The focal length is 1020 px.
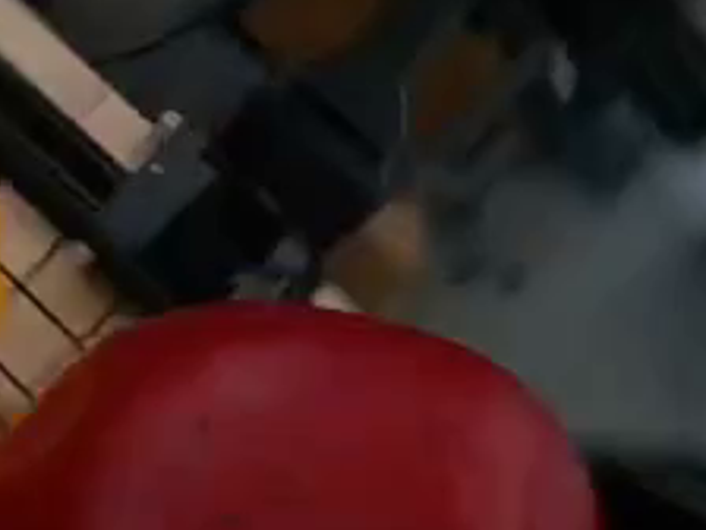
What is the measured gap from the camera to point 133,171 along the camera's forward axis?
1.999 ft

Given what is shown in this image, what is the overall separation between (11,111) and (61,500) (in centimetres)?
53.4

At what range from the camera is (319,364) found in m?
0.097

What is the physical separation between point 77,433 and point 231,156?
45.0cm

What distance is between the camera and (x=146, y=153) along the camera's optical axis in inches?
25.52

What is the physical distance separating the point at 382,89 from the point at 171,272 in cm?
14.8

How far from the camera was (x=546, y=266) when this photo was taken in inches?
166.93

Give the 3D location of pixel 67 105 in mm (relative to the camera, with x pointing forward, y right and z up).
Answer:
(644, -184, 103)

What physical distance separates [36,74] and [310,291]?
232 millimetres

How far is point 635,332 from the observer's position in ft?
14.438

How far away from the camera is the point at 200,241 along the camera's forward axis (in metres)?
0.563

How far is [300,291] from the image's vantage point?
1.942ft

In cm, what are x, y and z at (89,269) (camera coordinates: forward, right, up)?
(55.3, -14.6, -0.2)

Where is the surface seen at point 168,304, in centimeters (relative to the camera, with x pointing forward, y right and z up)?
(54.8, -10.1, -2.1)

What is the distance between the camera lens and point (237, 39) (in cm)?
229.6

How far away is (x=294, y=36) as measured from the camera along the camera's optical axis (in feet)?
7.330
